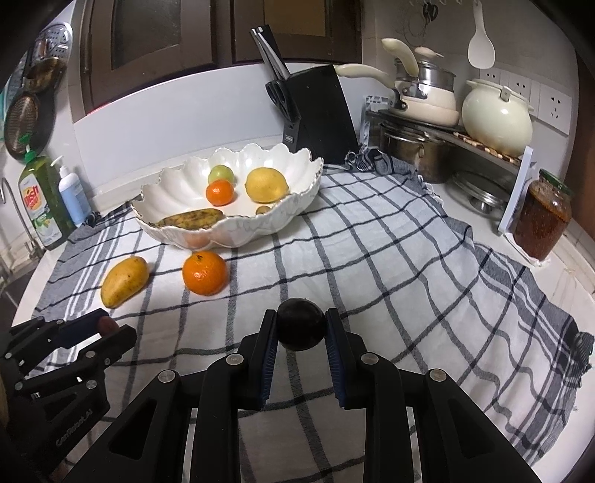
* **farther item, the spot at (247, 315) vs the dark round fruit at (301, 329):** spot at (247, 315)
* **farthest of the spot at (460, 328) and the bowl at (179, 186):** bowl at (179, 186)
* **further back: the spot at (234, 165) or the spot at (487, 308):** spot at (234, 165)
* **depth of the spot at (363, 94) (mm):** 437
* **depth of the spot at (335, 255) (mm):** 266
* **sensor-to-spot at (232, 112) distance (mm):** 426
* **the dark round fruit at (301, 329) to the bowl at (179, 186) straight line (mm):** 375
